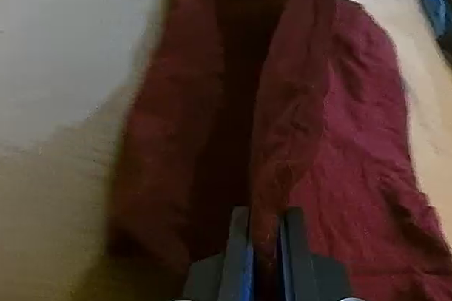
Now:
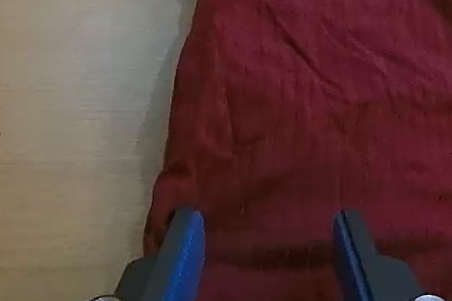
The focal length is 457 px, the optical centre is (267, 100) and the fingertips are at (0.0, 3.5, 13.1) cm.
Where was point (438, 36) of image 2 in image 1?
[336, 94]
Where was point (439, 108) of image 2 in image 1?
[331, 142]
